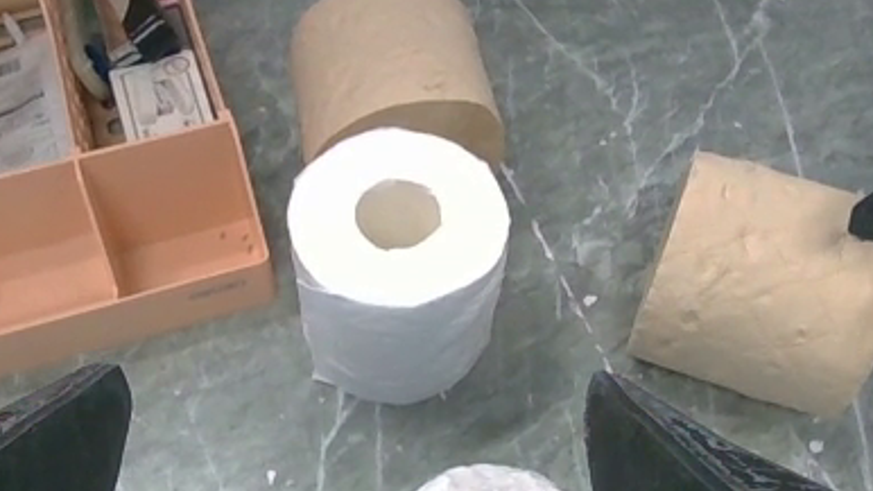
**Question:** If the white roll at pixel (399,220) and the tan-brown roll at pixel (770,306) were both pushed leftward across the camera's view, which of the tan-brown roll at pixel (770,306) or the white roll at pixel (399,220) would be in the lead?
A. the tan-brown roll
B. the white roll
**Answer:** B

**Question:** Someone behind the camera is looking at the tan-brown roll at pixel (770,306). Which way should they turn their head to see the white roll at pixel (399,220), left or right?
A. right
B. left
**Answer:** B

